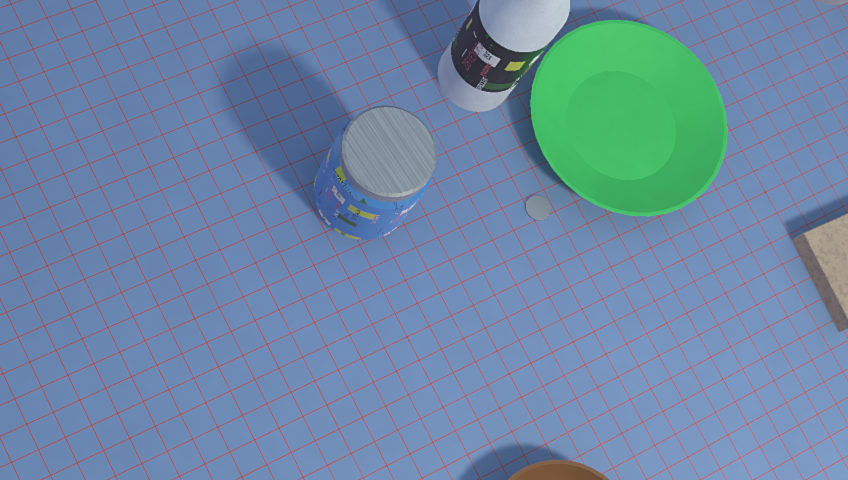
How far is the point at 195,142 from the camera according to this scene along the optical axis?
110.0cm

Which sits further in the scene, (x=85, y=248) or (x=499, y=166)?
(x=499, y=166)

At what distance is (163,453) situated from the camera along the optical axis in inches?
40.51

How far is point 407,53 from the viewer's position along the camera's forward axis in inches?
45.81

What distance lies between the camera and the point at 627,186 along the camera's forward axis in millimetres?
1169

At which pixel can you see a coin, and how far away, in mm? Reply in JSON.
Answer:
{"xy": [537, 207], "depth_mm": 1151}

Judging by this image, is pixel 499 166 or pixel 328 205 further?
pixel 499 166

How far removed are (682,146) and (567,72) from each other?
0.360ft

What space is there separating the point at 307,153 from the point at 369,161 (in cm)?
11.1

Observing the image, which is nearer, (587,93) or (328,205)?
(328,205)

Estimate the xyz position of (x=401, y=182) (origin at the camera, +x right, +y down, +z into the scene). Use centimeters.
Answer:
(-1.5, -3.9, 102.2)

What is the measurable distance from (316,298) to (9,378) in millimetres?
222

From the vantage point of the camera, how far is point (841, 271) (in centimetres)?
117.8

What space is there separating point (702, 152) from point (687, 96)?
0.05m

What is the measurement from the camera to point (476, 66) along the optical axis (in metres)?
1.10

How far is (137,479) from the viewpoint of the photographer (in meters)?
1.02

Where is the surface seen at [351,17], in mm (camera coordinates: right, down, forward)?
(-56, -173, 1161)

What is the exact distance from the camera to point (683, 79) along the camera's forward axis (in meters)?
1.20
